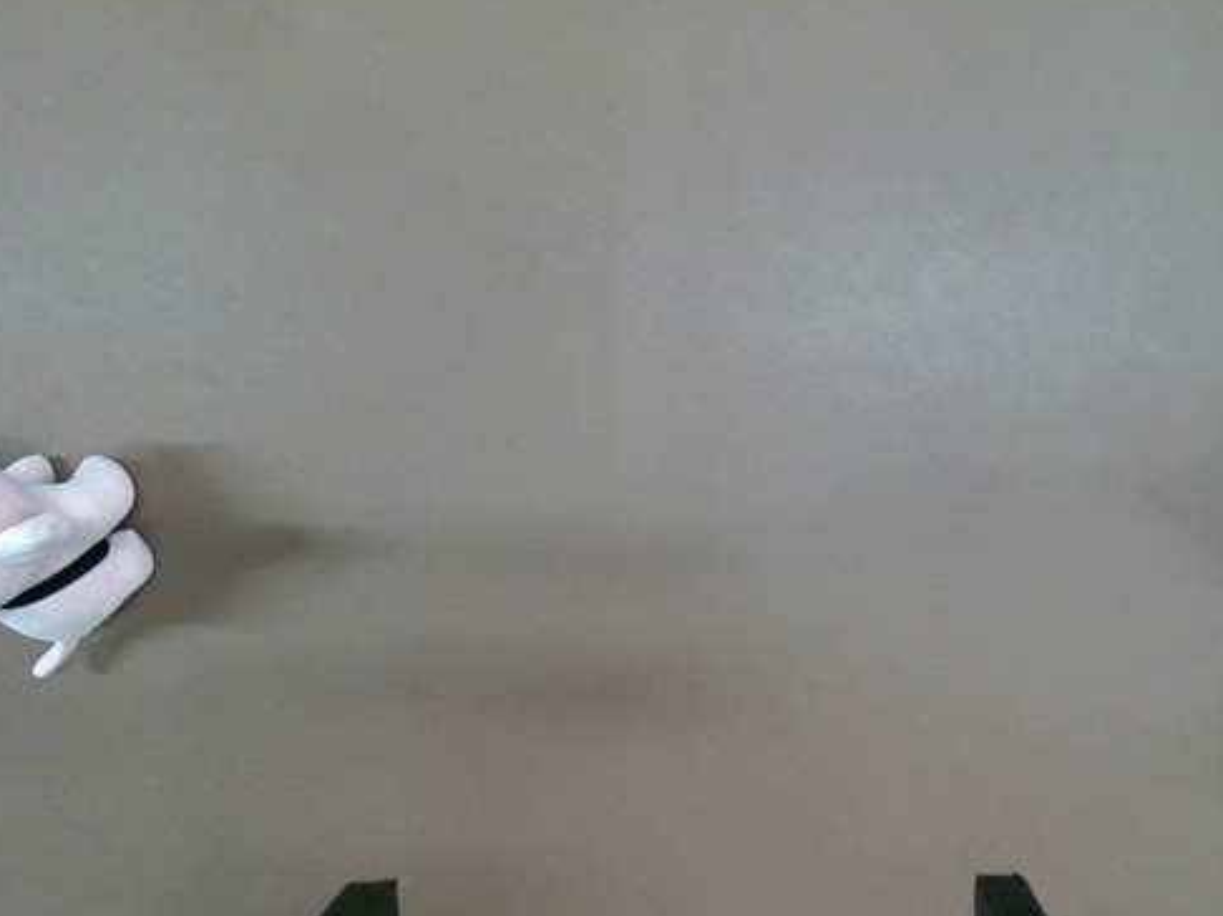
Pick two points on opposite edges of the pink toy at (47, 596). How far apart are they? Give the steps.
Actual size ≈ 13.8 cm
Opposite edges: (47, 461), (47, 673)
Size in the image = 673 - 461 = 212 px
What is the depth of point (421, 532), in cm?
65.0
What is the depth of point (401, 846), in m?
0.683
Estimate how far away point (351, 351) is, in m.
0.633
